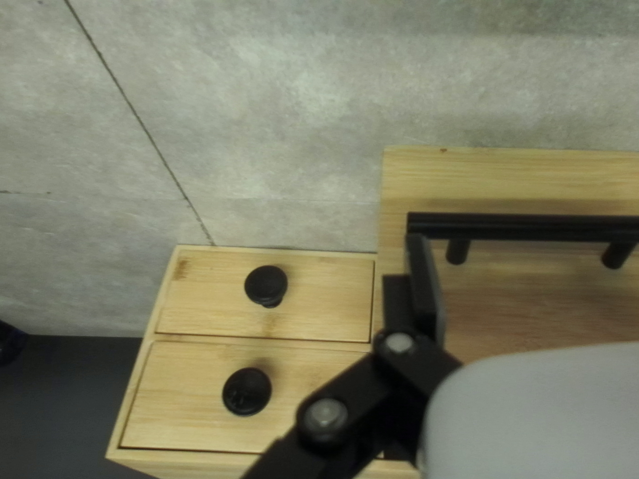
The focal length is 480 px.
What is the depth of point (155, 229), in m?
0.370
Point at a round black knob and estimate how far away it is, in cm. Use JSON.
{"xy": [265, 285], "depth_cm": 34.6}
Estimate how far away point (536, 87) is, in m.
0.241
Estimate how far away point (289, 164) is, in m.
0.299
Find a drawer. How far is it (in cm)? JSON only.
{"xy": [206, 306], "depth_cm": 35.8}
